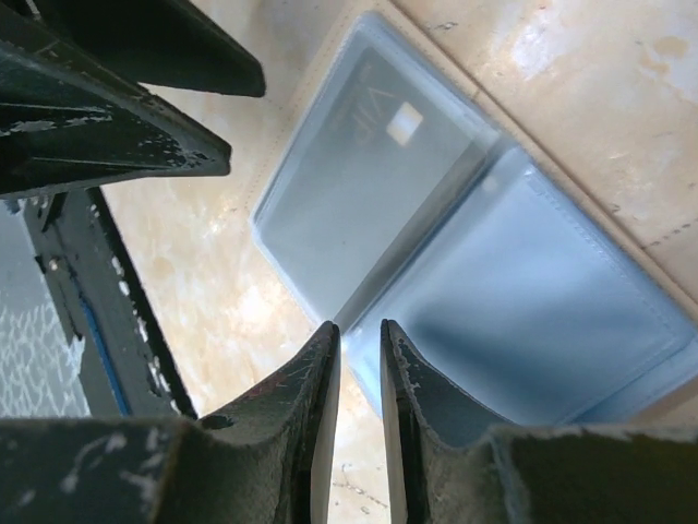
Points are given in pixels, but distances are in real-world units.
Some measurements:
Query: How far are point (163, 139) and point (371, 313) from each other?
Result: Close to 8.5 centimetres.
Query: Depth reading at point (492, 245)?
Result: Around 12.9 centimetres.
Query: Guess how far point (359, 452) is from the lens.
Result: Somewhere near 18.5 centimetres.
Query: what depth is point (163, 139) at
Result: 14.2 centimetres from the camera.
